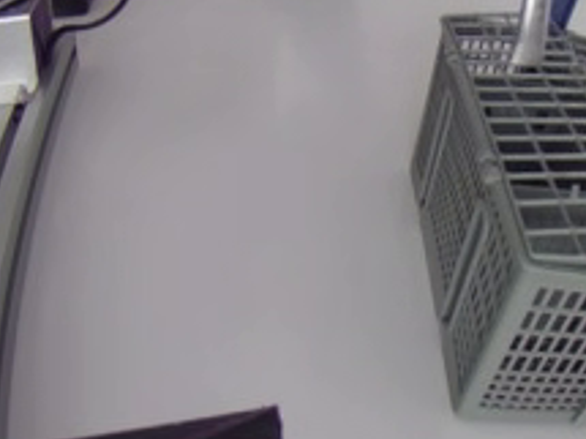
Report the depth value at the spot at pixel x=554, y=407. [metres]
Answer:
0.278 m
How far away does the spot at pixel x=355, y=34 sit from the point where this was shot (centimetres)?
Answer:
60.2 cm
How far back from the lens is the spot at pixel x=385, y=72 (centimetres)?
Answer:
54.9 cm
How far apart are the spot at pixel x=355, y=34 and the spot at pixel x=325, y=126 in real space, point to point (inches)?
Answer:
6.8 in
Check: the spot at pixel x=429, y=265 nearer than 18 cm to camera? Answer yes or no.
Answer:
No
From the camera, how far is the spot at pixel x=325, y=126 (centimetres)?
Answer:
47.6 cm
